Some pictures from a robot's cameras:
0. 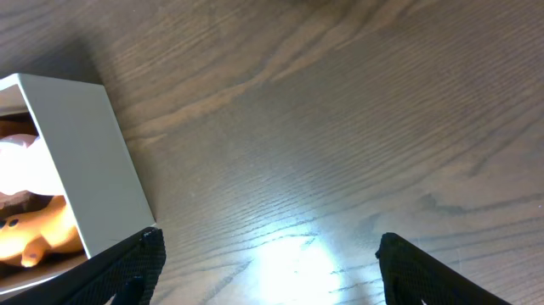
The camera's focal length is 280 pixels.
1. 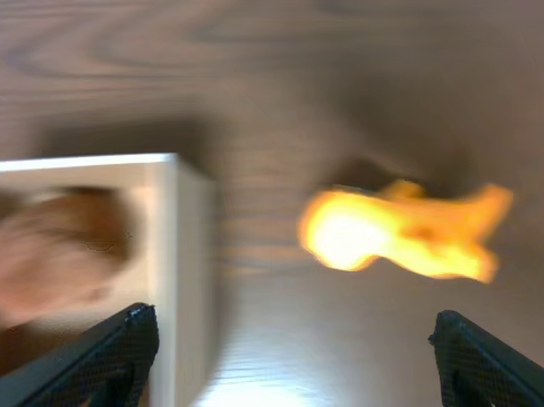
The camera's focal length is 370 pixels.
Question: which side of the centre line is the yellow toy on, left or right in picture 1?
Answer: Right.

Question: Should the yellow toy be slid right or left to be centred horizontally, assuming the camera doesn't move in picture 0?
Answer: Right.

